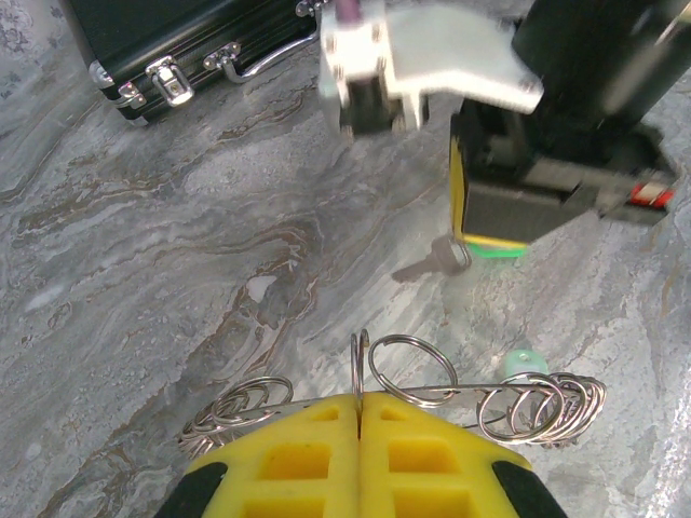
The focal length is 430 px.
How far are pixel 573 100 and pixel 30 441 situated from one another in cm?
36.2

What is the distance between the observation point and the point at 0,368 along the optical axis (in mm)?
307

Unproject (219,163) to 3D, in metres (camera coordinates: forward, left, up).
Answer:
(0.356, 0.110, 0.081)

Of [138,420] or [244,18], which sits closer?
[138,420]

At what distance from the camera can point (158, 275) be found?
1.038ft

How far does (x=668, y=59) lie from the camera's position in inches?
5.11

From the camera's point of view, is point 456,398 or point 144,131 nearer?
point 456,398

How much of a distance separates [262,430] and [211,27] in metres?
0.366

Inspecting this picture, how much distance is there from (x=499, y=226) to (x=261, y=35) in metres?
0.296

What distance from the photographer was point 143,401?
0.898 ft

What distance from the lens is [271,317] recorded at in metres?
0.283

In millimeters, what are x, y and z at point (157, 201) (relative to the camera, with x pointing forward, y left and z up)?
(351, 161, 49)

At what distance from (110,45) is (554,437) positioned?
0.421 metres

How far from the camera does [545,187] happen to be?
0.589 ft

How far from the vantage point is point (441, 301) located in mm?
265

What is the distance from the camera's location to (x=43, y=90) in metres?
0.459

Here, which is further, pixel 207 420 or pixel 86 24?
pixel 86 24
